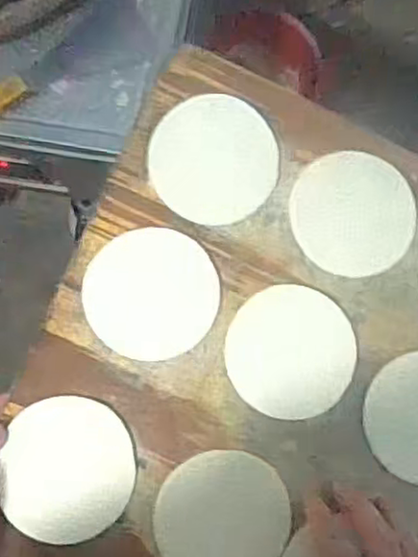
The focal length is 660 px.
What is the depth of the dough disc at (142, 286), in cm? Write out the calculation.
Edges: (81, 294), (221, 294)
True span ≈ 10.0 cm
Apparent span = 221 - 81 = 140 px
Depth = focal length × true span / apparent span = 660 × 10.0 / 140 = 47.1 cm
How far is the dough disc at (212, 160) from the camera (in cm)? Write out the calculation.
Edges: (146, 159), (280, 159)
True span ≈ 9.9 cm
Apparent span = 280 - 146 = 134 px
Depth = focal length × true span / apparent span = 660 × 9.9 / 134 = 48.8 cm
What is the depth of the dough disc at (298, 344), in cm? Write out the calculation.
Edges: (290, 284), (290, 420)
True span ≈ 10.0 cm
Apparent span = 420 - 284 = 136 px
Depth = focal length × true span / apparent span = 660 × 10.0 / 136 = 48.5 cm
